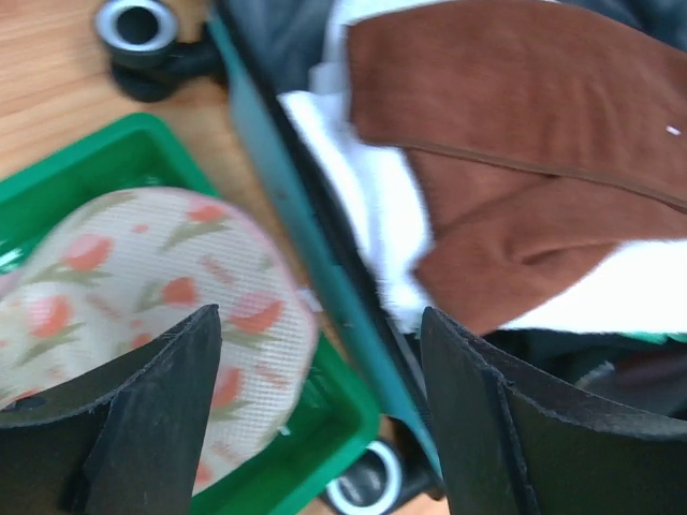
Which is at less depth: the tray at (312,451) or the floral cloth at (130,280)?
the floral cloth
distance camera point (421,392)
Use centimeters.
23.3 centimeters
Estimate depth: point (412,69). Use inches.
10.0 inches
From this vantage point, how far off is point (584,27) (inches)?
11.6 inches
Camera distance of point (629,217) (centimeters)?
27.0 centimeters
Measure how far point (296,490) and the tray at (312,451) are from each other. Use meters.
0.033 meters
